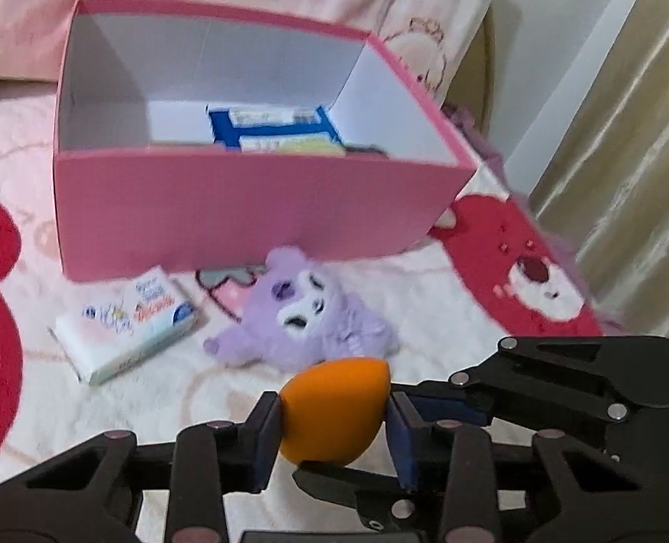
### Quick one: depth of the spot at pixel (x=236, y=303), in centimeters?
Around 31 cm.

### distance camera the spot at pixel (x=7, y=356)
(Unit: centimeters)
About 22 cm.

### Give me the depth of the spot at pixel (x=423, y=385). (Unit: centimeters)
It's about 18 cm away.

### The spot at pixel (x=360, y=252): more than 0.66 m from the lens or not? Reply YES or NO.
NO.

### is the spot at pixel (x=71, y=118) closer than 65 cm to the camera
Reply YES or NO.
YES.

